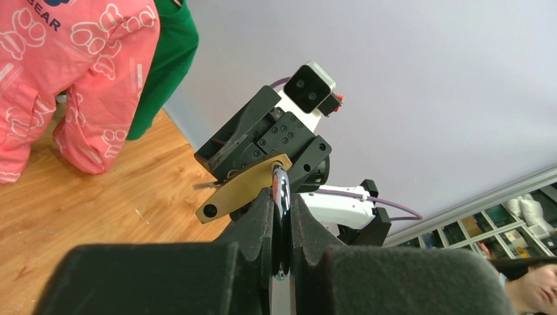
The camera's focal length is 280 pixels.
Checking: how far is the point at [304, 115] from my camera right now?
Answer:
30.9 centimetres
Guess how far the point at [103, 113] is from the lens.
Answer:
42.3 centimetres
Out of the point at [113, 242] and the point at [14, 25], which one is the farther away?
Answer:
The point at [113, 242]
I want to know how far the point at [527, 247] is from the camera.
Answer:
391.9 centimetres
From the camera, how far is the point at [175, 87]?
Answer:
52.0 centimetres
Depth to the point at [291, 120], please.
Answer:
28.9 centimetres
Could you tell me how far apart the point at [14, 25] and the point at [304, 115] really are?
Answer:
33.9 centimetres
